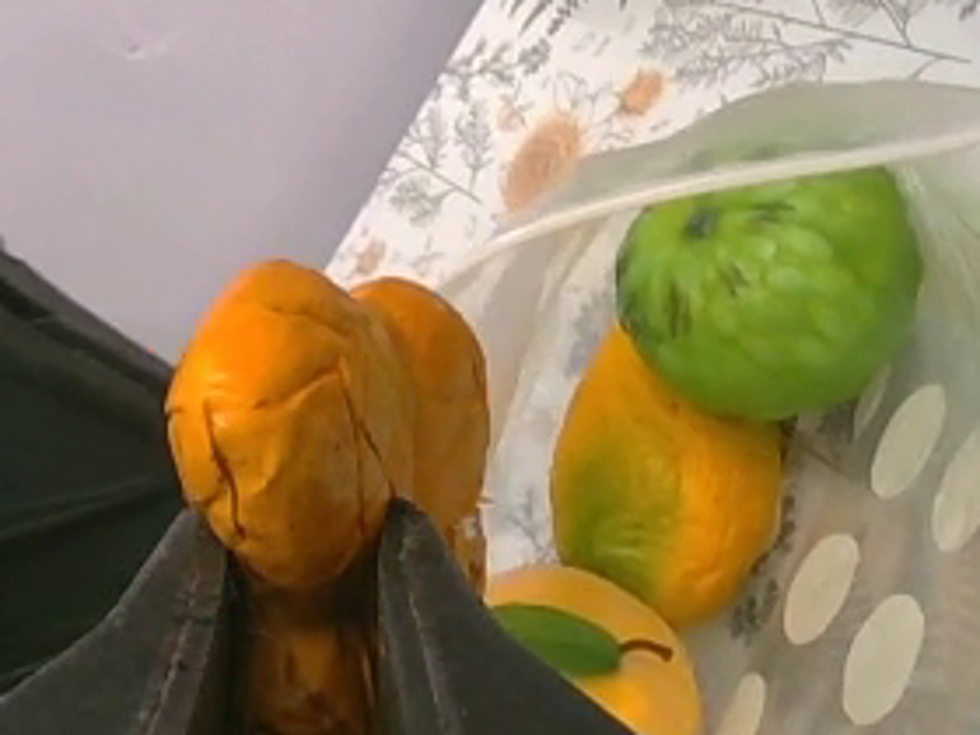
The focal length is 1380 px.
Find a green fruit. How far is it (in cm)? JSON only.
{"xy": [768, 299], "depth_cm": 32.9}
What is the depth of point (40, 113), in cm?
65.9
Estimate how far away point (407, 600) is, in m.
0.115
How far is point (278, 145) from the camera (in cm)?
70.2
